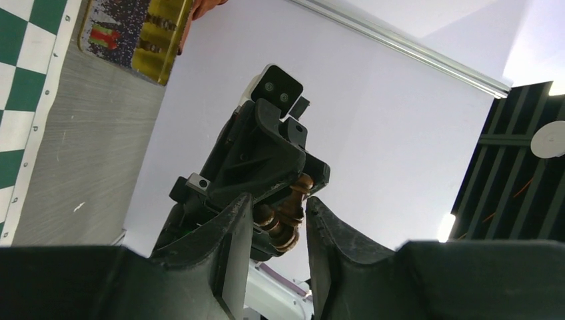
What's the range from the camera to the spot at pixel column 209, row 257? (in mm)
It's about 63 mm away.

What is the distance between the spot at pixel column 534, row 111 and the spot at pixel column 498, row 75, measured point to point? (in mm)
Around 1904 mm.

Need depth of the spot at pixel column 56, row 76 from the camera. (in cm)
The depth is 28.3 cm.

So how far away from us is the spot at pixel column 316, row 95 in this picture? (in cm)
Estimated at 78.2 cm.

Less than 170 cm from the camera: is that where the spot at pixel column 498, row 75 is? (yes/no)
Yes

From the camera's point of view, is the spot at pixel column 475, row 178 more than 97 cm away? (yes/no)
Yes

